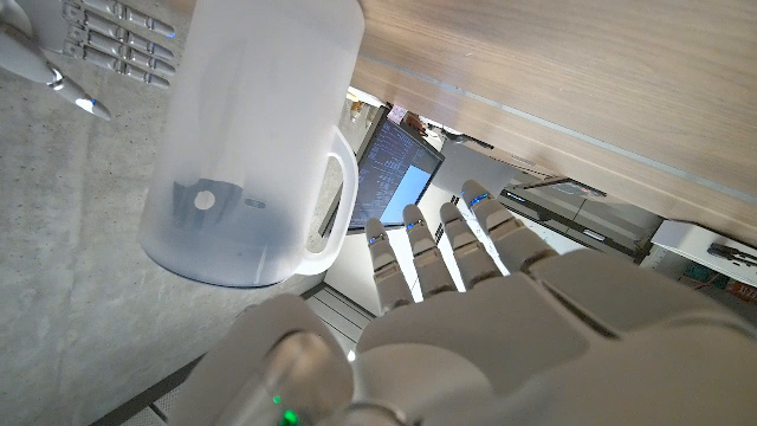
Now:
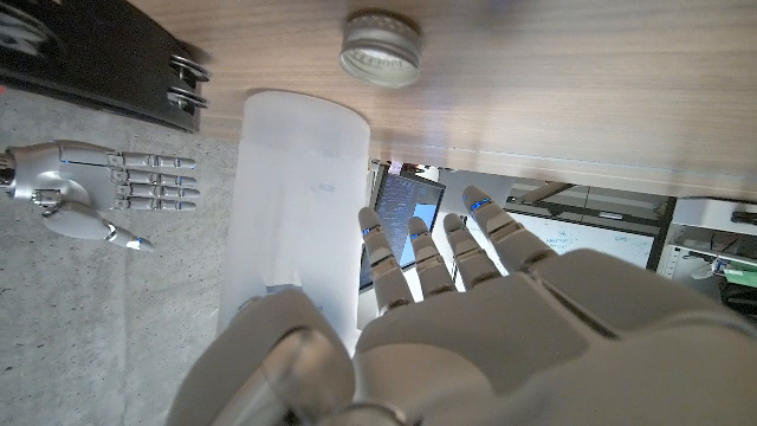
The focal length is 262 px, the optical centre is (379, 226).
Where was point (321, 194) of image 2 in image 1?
[286, 71]
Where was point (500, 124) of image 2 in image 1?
[510, 43]
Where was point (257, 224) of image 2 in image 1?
[203, 83]
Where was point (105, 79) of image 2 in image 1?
out of view
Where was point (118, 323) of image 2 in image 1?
[74, 198]
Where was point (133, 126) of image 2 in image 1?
out of view
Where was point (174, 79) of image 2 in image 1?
out of view
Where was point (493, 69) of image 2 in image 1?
out of view
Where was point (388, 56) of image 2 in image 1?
out of view
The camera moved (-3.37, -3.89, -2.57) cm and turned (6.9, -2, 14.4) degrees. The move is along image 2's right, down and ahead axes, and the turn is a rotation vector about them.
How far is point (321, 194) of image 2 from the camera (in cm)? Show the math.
Match in image 1: (286, 71)
Lens distortion: small, but non-square pixels can throw off triangulation
Depth by eye ≈ 24.9 cm
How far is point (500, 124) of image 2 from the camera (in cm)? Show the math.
Match in image 1: (510, 43)
Lens distortion: small, but non-square pixels can throw off triangulation
Depth by eye ≈ 23.1 cm
